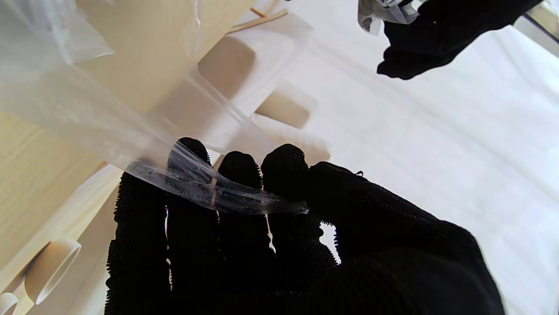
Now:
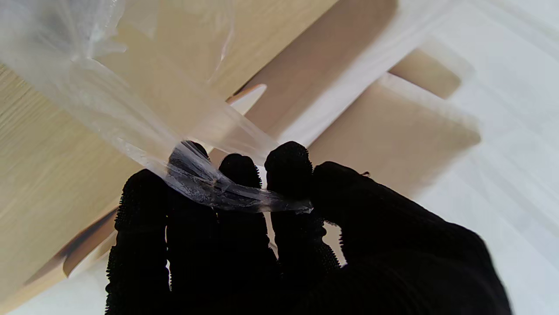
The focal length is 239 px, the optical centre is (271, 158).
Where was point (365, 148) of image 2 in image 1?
hidden
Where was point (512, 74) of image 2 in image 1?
[343, 104]
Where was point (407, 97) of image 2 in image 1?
[272, 131]
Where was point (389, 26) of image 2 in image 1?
[250, 74]
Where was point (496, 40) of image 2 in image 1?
[329, 79]
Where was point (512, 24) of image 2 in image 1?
[338, 67]
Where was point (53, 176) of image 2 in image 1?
out of view
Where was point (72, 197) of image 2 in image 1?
out of view
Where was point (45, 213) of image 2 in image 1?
out of view
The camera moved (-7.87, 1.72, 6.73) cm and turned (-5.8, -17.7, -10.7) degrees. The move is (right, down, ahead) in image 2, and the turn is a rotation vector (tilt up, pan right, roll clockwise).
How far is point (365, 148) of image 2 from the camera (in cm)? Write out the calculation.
Match in image 1: hidden, so can't triangulate
Depth by eye: about 47.2 cm
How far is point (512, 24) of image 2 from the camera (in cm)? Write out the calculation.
Match in image 1: (338, 67)
Lens distortion: too large to triangulate
Depth by eye: about 50.9 cm
